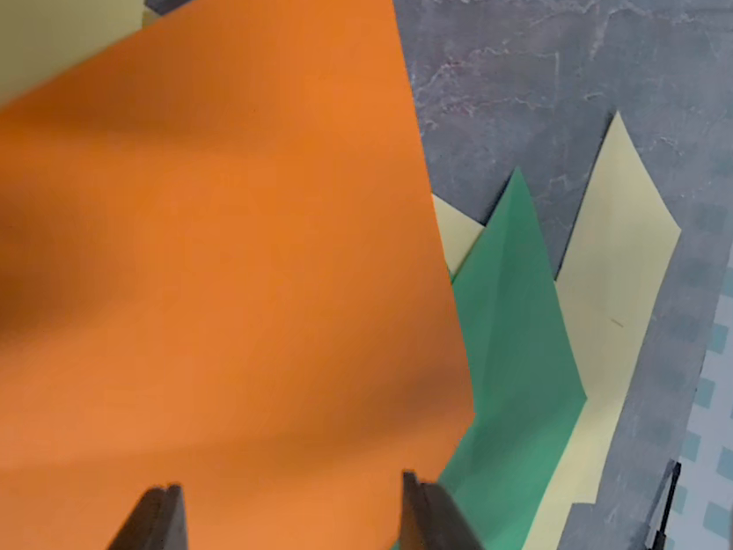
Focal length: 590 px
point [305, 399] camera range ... 17.4cm
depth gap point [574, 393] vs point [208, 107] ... 24.3cm
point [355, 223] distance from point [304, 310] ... 2.7cm
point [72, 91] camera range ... 9.7cm
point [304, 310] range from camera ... 16.3cm
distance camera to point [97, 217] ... 10.8cm
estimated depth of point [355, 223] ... 17.0cm
